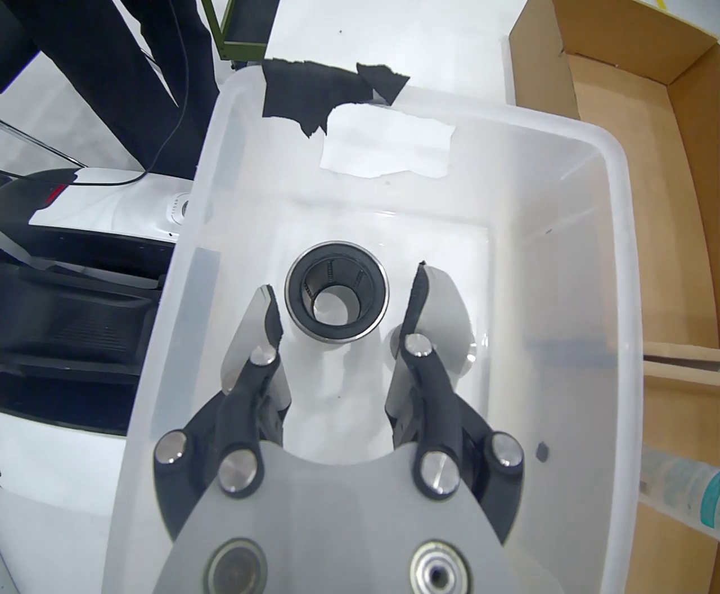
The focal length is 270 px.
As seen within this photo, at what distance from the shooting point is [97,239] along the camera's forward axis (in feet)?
1.446

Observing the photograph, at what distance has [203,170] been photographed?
0.365 feet

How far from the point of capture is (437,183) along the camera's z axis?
0.584ft

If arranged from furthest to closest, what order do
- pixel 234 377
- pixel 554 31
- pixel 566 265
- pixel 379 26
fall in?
pixel 379 26 > pixel 554 31 > pixel 566 265 > pixel 234 377

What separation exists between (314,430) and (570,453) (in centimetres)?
14.6

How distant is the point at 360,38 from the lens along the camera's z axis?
0.823ft

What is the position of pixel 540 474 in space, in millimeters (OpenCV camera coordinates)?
(102, 102, 134)

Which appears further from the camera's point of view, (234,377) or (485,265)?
(485,265)

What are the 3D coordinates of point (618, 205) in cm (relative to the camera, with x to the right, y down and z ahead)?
(12.6, -3.7, 11.6)

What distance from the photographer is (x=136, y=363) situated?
0.478m

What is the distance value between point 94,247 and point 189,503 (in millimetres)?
595

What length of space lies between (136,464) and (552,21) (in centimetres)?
36.4

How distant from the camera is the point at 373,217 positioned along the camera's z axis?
0.210m

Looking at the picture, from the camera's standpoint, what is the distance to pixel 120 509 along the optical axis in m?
0.080

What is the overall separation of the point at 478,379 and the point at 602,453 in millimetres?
88

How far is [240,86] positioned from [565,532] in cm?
25.8

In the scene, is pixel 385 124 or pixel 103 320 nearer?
pixel 385 124

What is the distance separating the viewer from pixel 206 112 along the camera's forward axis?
2.149 feet

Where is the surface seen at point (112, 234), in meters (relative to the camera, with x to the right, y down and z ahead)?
(-0.397, -0.085, 0.435)

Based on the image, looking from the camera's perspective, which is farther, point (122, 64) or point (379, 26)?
point (122, 64)

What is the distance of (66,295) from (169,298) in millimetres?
555

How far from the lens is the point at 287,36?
24.9 cm

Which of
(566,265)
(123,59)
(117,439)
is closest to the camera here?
(566,265)
